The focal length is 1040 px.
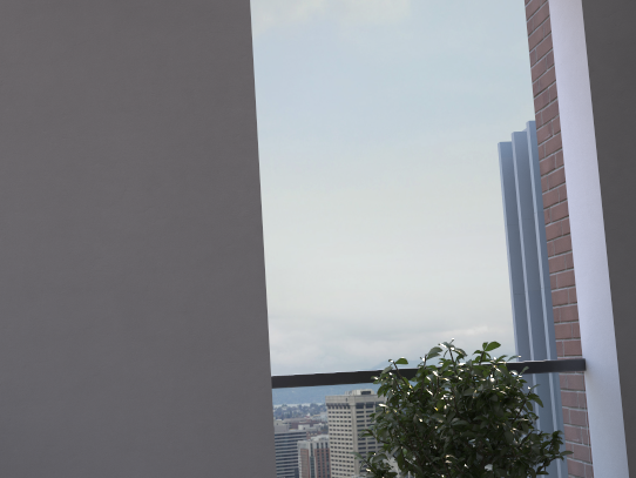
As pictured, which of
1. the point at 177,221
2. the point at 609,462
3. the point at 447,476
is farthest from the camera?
the point at 609,462

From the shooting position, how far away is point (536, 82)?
4.69 m

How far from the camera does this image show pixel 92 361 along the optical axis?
3748mm

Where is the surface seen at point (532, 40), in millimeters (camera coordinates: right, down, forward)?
(959, -892, 4728)

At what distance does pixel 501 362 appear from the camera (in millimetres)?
3705

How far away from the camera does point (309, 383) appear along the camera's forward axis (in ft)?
13.6

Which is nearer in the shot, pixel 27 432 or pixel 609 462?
pixel 27 432

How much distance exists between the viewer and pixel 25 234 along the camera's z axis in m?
3.77

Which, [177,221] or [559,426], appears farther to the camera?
[559,426]

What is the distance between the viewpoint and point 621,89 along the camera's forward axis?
4108 millimetres

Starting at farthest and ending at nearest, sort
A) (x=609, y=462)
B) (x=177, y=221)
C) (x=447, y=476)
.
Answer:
(x=609, y=462) → (x=177, y=221) → (x=447, y=476)

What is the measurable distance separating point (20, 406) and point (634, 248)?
2.36 m

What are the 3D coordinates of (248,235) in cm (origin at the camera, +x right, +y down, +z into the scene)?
(-26, -1, 387)

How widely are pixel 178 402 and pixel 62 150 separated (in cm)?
102

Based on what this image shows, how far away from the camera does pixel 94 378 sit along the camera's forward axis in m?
3.74

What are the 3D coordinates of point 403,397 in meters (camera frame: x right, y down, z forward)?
(0.30, 0.56, 3.75)

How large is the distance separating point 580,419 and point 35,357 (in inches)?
85.6

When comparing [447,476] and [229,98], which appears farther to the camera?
[229,98]

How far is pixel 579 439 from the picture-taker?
4.28m

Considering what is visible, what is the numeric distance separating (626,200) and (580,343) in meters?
0.65

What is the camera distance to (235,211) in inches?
153

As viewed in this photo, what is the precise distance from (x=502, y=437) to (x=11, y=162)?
2024mm

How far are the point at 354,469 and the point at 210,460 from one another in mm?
676
